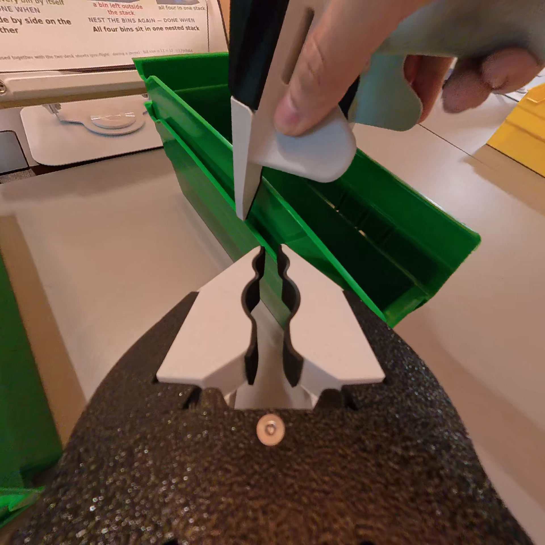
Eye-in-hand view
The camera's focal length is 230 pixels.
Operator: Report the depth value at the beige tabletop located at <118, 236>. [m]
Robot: 0.257
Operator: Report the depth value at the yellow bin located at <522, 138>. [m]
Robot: 0.479
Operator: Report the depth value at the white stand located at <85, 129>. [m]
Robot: 0.341
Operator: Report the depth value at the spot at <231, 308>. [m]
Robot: 0.087
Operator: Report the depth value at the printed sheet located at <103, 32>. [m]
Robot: 0.222
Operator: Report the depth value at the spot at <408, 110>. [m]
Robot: 0.135
